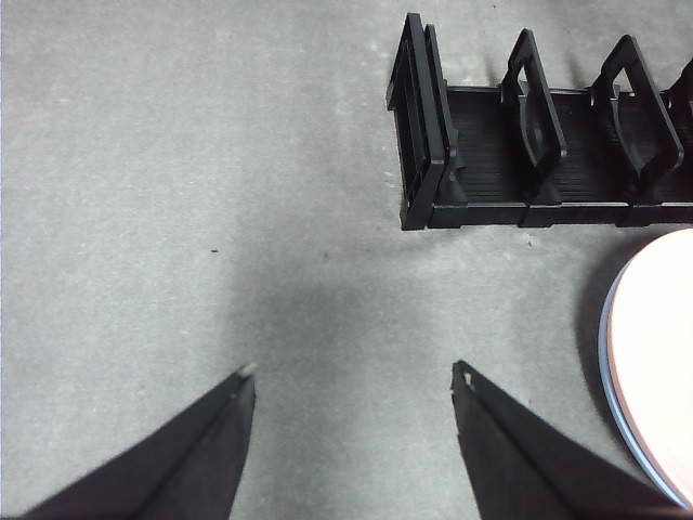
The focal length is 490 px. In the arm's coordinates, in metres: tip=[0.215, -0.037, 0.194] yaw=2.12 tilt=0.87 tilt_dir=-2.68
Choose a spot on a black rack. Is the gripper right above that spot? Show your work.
Black rack: at (519, 163)
Where the gripper would land: (326, 465)
Error right in the image ≈ 0.138 m
Error up in the image ≈ 0.208 m
Image right, in the arm's axes = (cos(yaw), sin(yaw)) = (cos(2.12), sin(2.12)) = (-0.522, 0.853)
Image up, in the arm's axes = (-sin(yaw), cos(yaw)) = (-0.853, -0.522)
Move = error right × image right + error up × image up = 0.138 × (-0.522, 0.853) + 0.208 × (-0.853, -0.522) = (-0.249, 0.009) m
Goal = tip + move = (0.215, -0.037) + (-0.249, 0.009) = (-0.034, -0.028) m
Distance to move = √((-0.249)² + 0.009²) = 0.249 m
Lined up (within 0.02 m)? 0.249 ≥ 0.02, so no
